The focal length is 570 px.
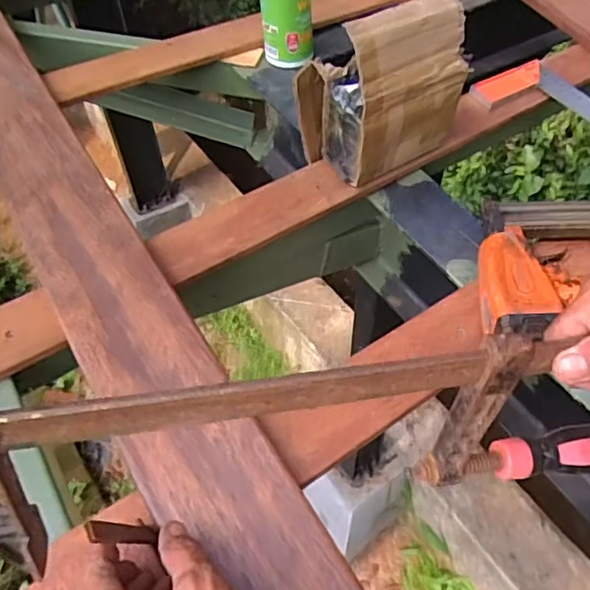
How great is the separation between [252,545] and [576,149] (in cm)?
246.4

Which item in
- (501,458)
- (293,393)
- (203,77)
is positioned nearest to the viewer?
(293,393)

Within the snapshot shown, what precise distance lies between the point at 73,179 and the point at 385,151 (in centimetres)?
30.9

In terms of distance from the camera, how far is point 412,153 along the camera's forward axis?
597mm

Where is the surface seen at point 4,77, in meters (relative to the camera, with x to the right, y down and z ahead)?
(-0.333, -0.253, 0.686)

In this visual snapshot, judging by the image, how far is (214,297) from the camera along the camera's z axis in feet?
1.960

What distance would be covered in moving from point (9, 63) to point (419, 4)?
1.615 feet

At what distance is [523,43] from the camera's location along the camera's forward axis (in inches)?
40.21

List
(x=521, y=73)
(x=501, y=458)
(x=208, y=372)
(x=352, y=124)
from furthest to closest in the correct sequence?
(x=521, y=73) → (x=352, y=124) → (x=208, y=372) → (x=501, y=458)

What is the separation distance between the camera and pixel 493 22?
3.086ft

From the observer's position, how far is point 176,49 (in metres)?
0.755

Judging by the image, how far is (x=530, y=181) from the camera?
2504 mm

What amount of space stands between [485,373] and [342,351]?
8.105 ft

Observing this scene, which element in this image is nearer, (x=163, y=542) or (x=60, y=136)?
(x=163, y=542)

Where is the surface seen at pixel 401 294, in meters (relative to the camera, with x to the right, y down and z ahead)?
(0.135, -0.001, 0.716)

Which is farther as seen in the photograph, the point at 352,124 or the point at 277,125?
the point at 277,125

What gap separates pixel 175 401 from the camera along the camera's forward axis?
0.254 meters

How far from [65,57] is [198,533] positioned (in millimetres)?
702

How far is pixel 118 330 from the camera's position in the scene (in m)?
0.478

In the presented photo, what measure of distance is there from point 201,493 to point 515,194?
263.7 cm

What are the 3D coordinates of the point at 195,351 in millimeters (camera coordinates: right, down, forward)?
(-76, 42, 462)

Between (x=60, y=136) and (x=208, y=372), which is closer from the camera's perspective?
(x=208, y=372)

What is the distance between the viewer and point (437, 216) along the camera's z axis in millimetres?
587
